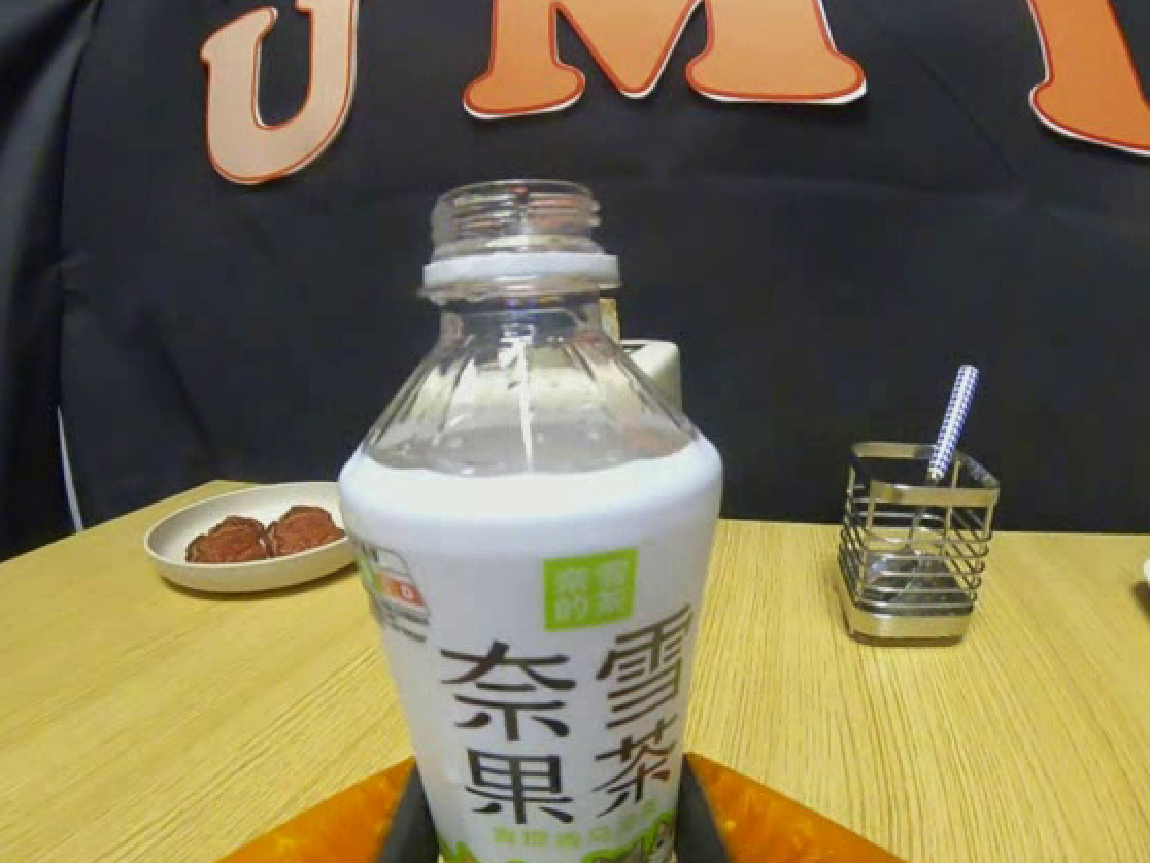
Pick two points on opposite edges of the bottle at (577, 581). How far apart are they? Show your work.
True size ~ 4.9 cm
Edges: (381, 635), (709, 545)
Size in pixels = sqrt((709 - 381)**2 + (635 - 545)**2) = 340 px
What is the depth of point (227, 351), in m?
0.716
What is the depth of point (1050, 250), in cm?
37.4
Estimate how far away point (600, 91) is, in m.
0.460
